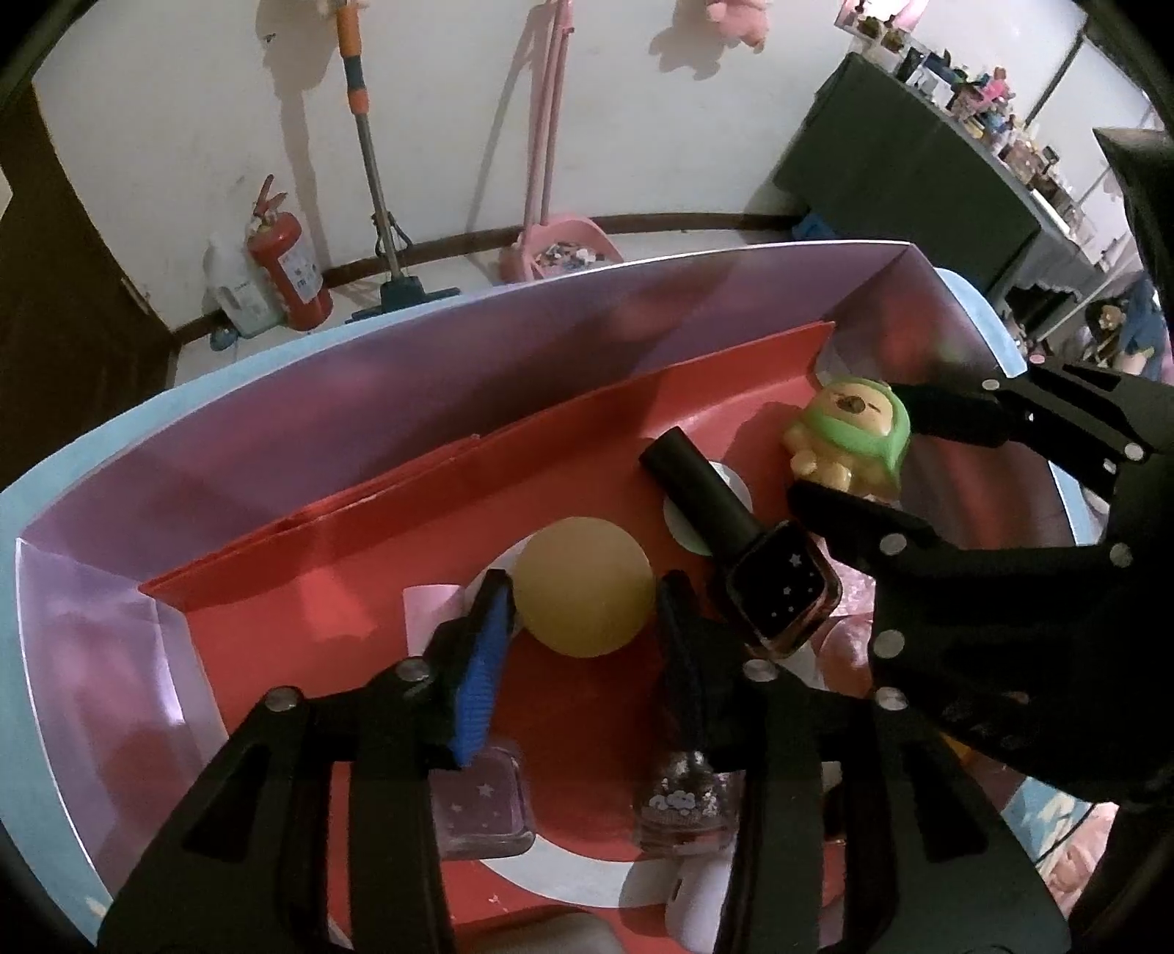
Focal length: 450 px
Ignore everything else; how wide is the round yellow disc? Answer in centimeters. 3.7
What distance separates the round yellow disc from the camera? Answer in centimeters. 11.2
